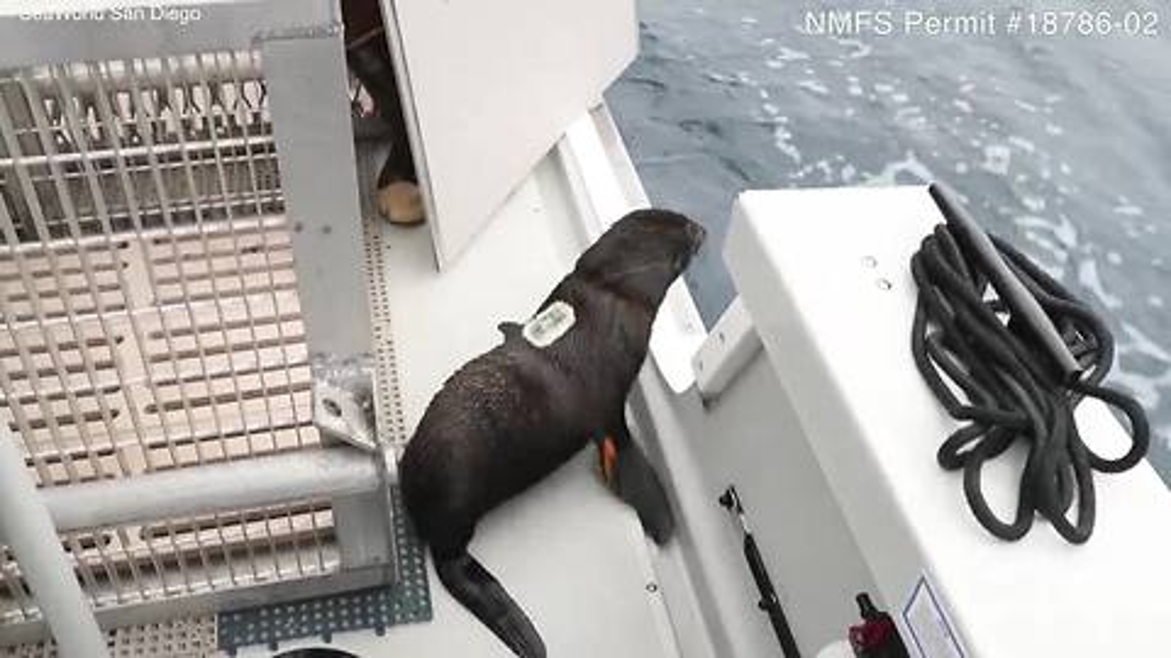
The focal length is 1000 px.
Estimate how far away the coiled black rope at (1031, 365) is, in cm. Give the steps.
Endpoints: (930, 184), (1088, 540)
Actual size ≈ 36.5 cm
Size in the image = √((1088 − 930)² + (540 − 184)²) = 389 px
Distance = focal length × actual size / size in the image = 1000 × 36.5 / 389 = 93.8 cm
